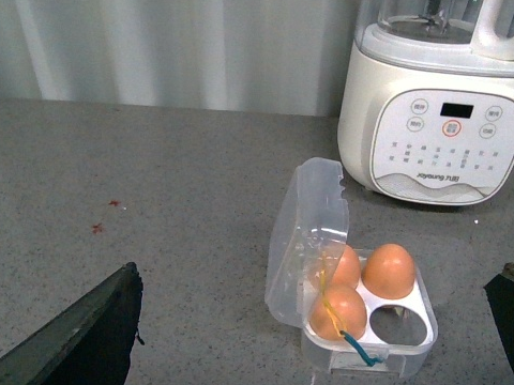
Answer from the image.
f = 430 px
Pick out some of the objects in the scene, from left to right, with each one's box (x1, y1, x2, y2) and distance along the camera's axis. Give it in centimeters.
1. clear plastic egg carton: [266, 158, 438, 378]; 24.1 cm
2. brown egg: [309, 284, 367, 341]; 30.1 cm
3. brown egg: [331, 245, 361, 289]; 34.5 cm
4. brown egg: [362, 244, 415, 299]; 34.0 cm

